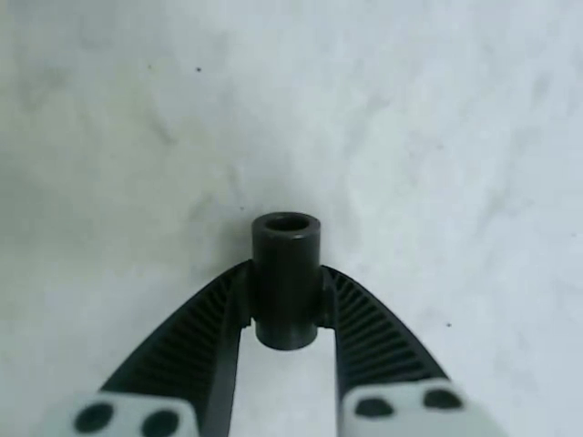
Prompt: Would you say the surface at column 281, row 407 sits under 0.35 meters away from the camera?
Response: yes

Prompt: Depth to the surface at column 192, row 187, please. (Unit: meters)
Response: Roughly 0.137 meters from the viewpoint.

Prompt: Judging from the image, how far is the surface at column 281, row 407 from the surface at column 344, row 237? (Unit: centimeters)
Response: ~7.5 centimeters

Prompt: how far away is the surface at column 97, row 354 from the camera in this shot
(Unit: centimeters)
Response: Around 15.2 centimeters.

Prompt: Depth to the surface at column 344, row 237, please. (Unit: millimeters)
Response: About 143 millimeters.

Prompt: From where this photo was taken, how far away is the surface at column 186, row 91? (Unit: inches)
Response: Roughly 5.0 inches.

